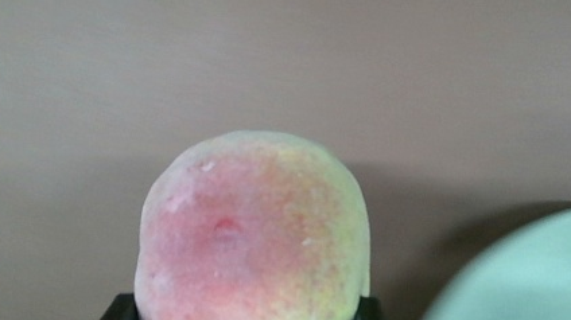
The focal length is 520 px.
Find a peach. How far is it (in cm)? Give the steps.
Pixel: (252, 270)
Opposite edges: (138, 263), (368, 263)
Size in pixels = 368 - 138 = 230 px
Real size ~ 6.3 cm
Depth = focal length * real size / size in pixels = 520 * 6.3 / 230 = 14.2 cm
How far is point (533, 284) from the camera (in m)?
0.261
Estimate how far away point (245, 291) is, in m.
0.129
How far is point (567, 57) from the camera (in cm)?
27.0
